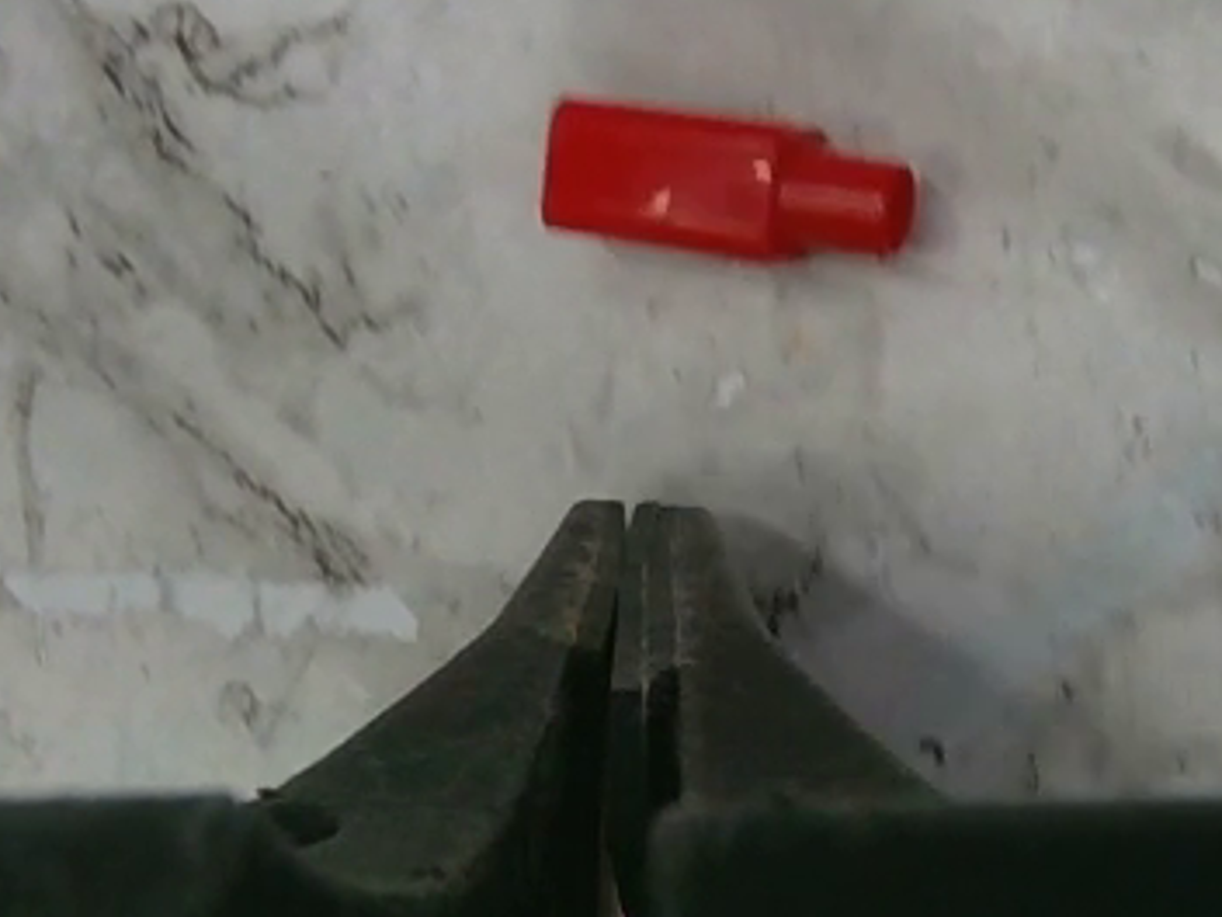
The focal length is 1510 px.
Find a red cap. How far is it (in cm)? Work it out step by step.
Pixel: (744, 189)
Opposite edges: (546, 164), (915, 210)
Size in the image = √((915 − 546)² + (210 − 164)²) = 372 px
Real size ≈ 3.5 cm
Distance = focal length × real size ÷ size in the image = 1510 × 3.5 ÷ 372 = 14.2 cm
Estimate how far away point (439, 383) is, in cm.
16.3
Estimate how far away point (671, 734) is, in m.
0.09
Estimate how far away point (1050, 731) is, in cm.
14.0
